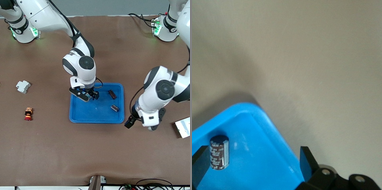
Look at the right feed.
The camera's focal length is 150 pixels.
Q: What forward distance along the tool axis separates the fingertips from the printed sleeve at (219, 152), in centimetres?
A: Moving straight along its axis, the tool tip reaches the level of the printed sleeve at (219, 152) after 5.9 centimetres.
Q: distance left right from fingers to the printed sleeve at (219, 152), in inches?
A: The left/right displacement of the printed sleeve at (219, 152) relative to the tool tip is 2.2 inches to the left.
